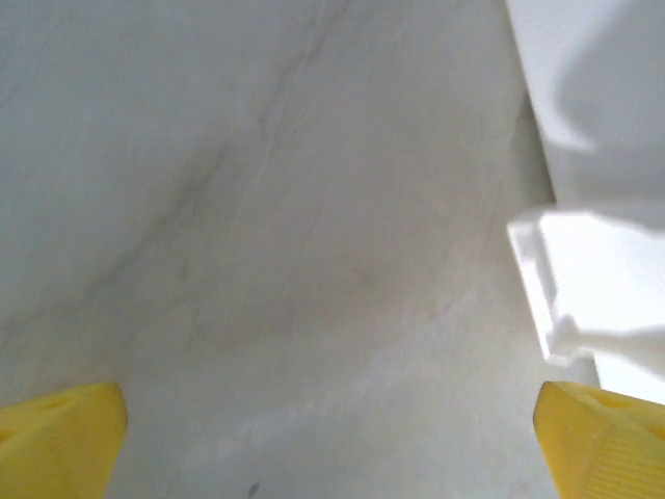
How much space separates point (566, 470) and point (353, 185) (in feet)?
0.260

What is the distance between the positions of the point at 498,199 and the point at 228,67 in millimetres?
85

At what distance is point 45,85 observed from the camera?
3.28 inches

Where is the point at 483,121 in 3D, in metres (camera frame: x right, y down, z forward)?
(0.046, -0.038, 0.118)

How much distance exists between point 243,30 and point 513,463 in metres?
0.160

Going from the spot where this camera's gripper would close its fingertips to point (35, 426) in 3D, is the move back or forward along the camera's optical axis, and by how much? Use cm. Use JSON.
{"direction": "back", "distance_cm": 2.4}

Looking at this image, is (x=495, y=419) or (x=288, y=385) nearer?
(x=288, y=385)

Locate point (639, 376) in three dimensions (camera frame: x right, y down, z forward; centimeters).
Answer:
(9.1, 3.7, 11.8)

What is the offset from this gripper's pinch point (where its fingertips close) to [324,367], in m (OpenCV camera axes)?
(-0.001, -0.003, 0.021)

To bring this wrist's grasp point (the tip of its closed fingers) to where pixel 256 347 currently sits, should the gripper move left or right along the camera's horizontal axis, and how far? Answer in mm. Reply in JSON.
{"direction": "left", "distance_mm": 19}

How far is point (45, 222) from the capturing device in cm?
8.7

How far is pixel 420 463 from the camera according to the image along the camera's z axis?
0.426ft

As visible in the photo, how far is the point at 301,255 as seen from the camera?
0.106m

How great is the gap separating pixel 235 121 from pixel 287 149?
14 mm

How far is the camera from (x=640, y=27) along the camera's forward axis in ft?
0.285

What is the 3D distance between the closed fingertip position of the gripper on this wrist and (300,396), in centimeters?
2.2

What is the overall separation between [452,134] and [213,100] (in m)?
0.065

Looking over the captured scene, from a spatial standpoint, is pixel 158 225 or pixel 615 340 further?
pixel 615 340

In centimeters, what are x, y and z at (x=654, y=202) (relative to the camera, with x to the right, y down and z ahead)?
(8.0, -1.2, 9.8)

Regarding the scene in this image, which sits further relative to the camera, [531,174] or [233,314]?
[531,174]

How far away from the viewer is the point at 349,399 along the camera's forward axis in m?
0.118

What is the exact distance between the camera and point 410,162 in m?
0.112

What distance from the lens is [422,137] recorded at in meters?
0.112

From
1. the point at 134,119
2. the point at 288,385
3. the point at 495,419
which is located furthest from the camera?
the point at 495,419

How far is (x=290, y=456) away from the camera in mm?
114

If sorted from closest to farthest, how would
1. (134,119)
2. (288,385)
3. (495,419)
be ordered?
1. (134,119)
2. (288,385)
3. (495,419)

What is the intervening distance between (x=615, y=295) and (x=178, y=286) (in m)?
0.117
